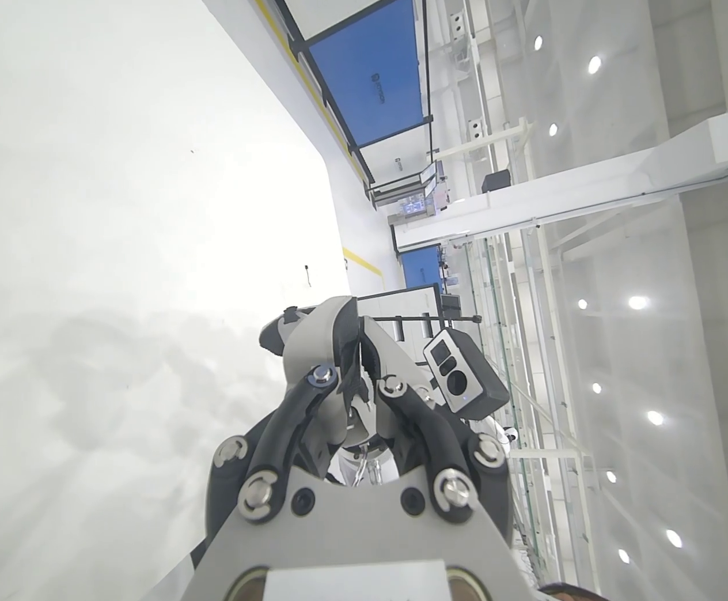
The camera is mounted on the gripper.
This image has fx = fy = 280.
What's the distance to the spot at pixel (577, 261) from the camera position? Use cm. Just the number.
356.0
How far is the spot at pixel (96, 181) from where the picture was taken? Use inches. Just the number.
7.3
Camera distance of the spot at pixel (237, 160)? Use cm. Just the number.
36.0
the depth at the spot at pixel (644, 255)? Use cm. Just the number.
255.9
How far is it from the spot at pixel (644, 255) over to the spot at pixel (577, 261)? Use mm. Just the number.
1007
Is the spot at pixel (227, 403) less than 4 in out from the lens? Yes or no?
no
